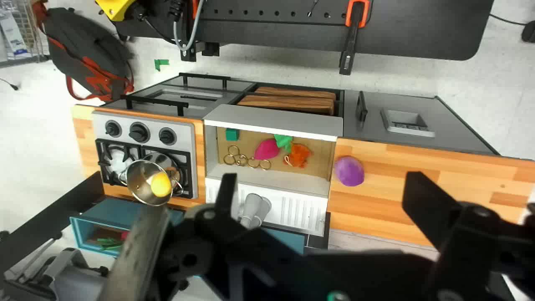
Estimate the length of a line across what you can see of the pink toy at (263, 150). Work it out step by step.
True size ~ 6.6 cm
Opposite edges: (254, 153), (277, 146)
Size in pixels = sqrt((277 - 254)**2 + (153 - 146)**2) = 24 px
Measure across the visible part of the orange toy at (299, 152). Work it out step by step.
True size ~ 6.5 cm
Opposite edges: (292, 166), (303, 145)
Size in pixels = sqrt((303 - 292)**2 + (166 - 145)**2) = 24 px
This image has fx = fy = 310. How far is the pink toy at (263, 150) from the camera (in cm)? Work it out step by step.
Distance = focal length * true size / size in pixels = 310 * 6.6 / 24 = 85.2 cm
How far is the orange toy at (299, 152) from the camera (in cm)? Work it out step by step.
Distance = focal length * true size / size in pixels = 310 * 6.5 / 24 = 84.0 cm
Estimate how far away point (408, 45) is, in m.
0.458
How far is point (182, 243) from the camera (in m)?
0.111
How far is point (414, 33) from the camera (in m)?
0.449
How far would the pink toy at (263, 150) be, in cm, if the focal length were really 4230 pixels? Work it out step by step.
Distance = focal length * true size / size in pixels = 4230 * 6.6 / 24 = 1163.2 cm
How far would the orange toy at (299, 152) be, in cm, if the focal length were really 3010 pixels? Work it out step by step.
Distance = focal length * true size / size in pixels = 3010 * 6.5 / 24 = 815.2 cm
